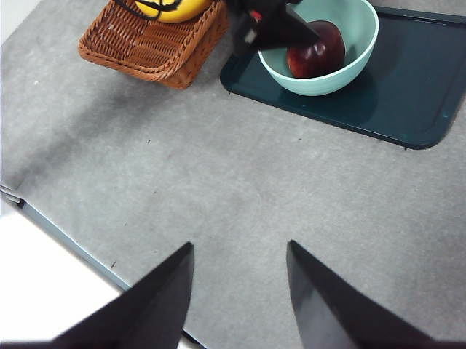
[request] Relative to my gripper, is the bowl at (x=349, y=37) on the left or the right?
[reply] right
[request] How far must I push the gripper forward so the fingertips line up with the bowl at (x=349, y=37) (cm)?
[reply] 29 centimetres
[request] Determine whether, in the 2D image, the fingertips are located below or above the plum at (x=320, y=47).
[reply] below
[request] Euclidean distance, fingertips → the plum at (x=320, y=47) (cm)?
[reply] 27 centimetres
